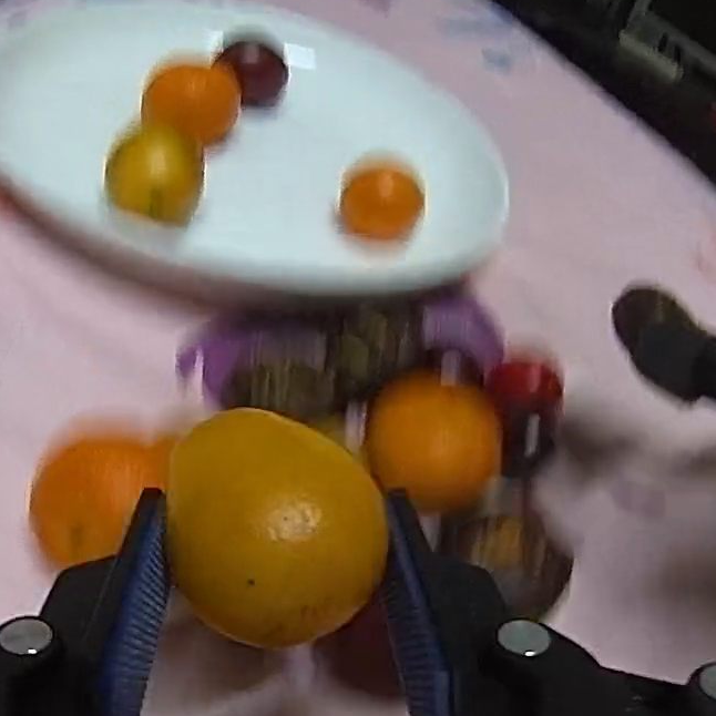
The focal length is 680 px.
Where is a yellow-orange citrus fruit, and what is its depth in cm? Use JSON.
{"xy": [277, 528], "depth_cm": 9.9}
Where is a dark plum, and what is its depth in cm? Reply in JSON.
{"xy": [255, 70], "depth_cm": 32.7}
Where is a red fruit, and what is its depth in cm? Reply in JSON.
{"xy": [527, 384], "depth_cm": 22.6}
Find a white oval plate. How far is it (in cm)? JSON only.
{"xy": [61, 101], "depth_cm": 30.7}
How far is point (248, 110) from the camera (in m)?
0.350
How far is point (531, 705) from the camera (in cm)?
6.4
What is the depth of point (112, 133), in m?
0.304
